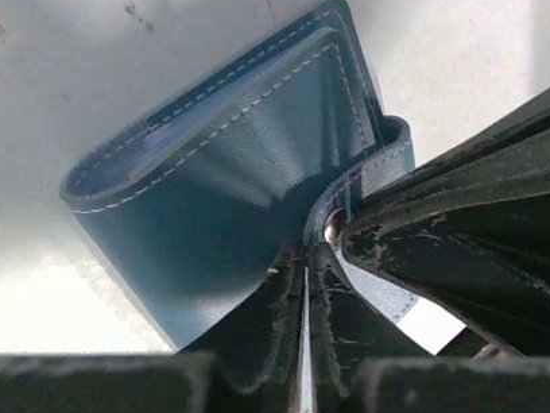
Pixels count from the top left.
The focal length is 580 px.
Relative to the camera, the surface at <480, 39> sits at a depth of 0.182 metres.
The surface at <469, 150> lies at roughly 0.125 metres from the camera.
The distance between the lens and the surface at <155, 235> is 0.124 metres.
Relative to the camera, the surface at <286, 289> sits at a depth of 0.110 metres.
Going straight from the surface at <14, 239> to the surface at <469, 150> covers 0.099 metres.
